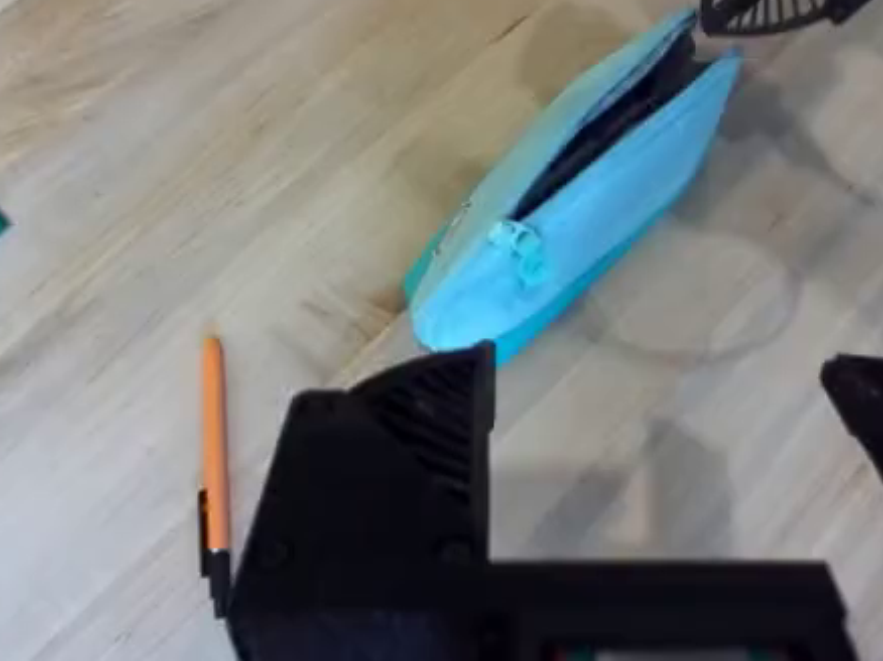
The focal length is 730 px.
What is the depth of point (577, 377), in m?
0.423
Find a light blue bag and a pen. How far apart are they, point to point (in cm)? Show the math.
Light blue bag: pixel (603, 164), depth ~ 37.0 cm
Pen: pixel (212, 496), depth ~ 38.3 cm
Gap across the image ~ 26.5 cm
Depth gap = 38.3 - 37.0 = 1.3 cm
Total distance = sqrt(gap across the image**2 + depth gap**2) = sqrt(26.5**2 + 1.3**2) = 26.5 cm
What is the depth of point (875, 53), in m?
0.502
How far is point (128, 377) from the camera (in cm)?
40.5
